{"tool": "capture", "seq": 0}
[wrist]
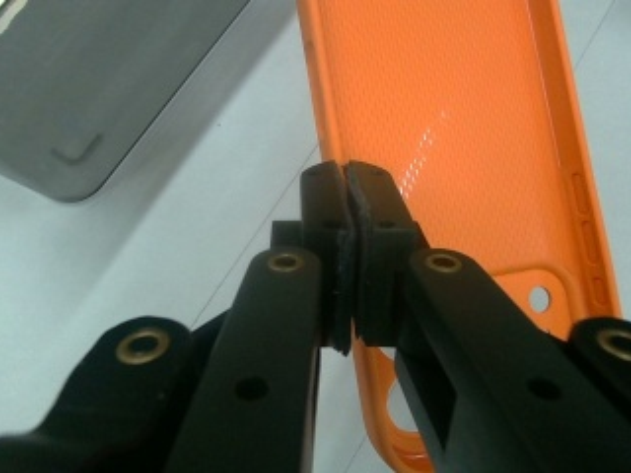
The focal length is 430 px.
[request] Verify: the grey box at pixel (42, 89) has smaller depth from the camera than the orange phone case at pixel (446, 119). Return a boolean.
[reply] False
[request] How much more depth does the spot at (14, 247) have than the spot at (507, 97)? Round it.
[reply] By about 9 cm.
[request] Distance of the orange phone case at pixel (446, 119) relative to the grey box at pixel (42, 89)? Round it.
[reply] Somewhere around 22 cm.
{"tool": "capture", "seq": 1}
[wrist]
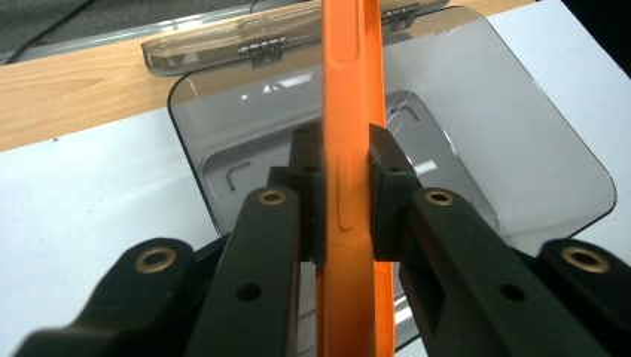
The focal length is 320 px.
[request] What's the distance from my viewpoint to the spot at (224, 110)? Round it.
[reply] 28 cm from the camera.
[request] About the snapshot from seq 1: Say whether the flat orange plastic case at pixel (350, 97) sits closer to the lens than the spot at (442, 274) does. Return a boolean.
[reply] False
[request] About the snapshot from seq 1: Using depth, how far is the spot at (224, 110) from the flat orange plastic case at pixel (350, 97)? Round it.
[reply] Around 21 cm, point to point.
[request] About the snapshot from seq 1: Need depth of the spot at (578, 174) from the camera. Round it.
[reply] It's 21 cm away.
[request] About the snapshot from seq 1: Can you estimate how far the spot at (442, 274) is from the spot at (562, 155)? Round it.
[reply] Roughly 22 cm.
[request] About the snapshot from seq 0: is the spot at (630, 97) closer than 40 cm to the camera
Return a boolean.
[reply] True
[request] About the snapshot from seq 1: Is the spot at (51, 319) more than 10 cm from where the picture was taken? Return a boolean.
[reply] True
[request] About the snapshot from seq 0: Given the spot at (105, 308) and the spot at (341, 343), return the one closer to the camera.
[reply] The spot at (341, 343), by the look of it.
